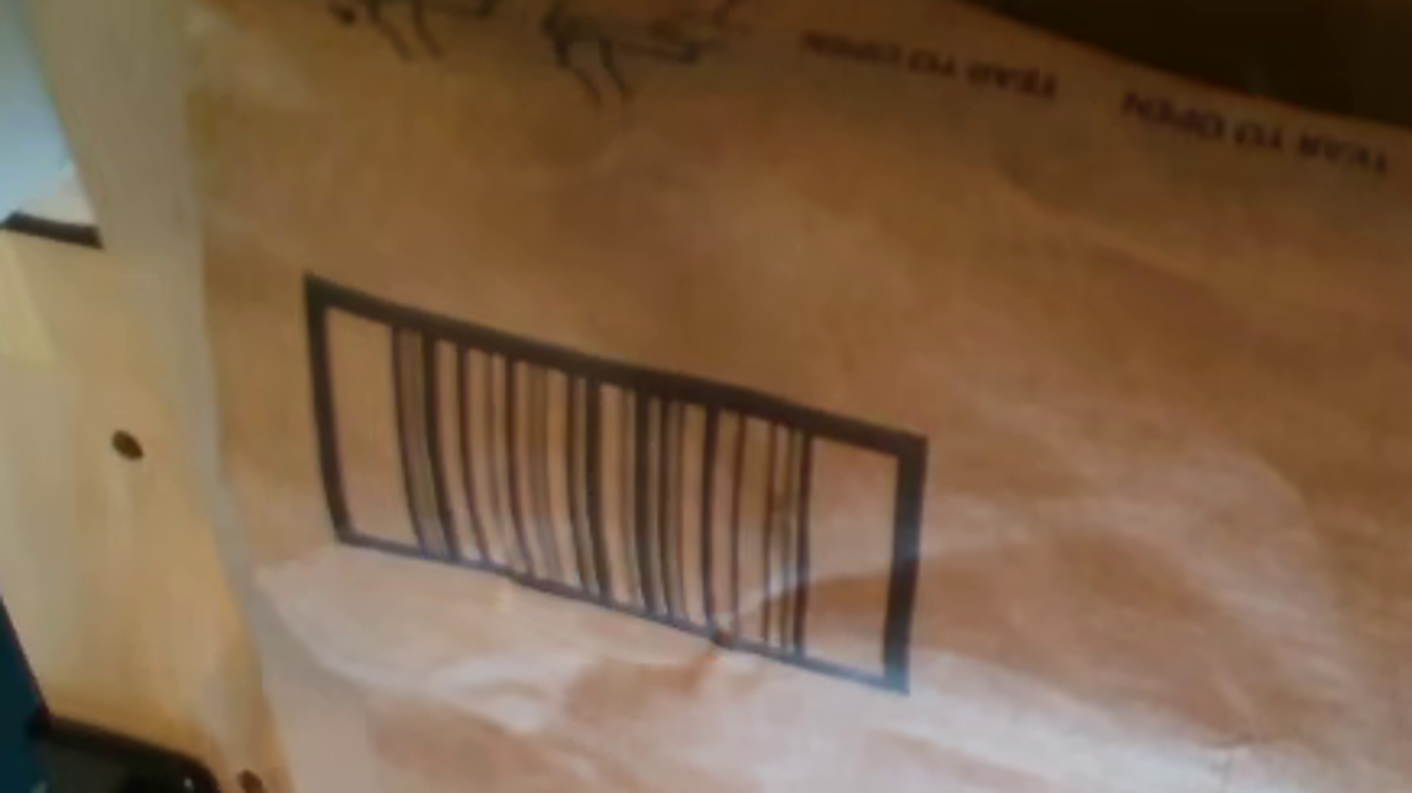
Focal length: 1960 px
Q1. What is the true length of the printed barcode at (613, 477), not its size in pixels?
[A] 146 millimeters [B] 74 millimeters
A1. [B]

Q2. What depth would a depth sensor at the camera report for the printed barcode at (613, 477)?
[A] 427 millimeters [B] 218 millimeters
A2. [B]

